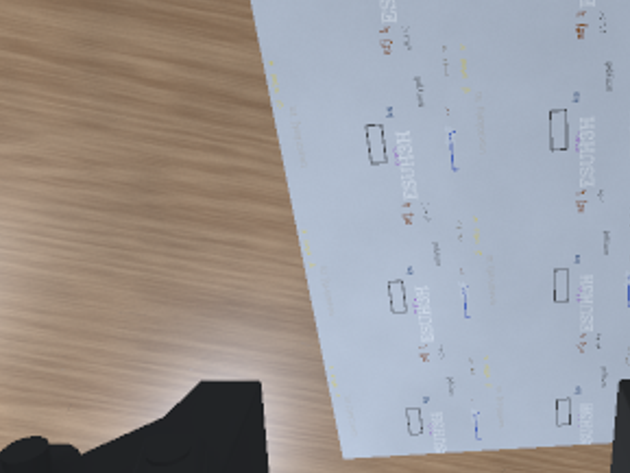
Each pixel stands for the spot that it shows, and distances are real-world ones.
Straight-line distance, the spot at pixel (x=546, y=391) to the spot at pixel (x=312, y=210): 114 mm.
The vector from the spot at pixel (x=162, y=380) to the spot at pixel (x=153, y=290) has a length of 41 mm.
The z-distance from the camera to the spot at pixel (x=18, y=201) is 265 mm.
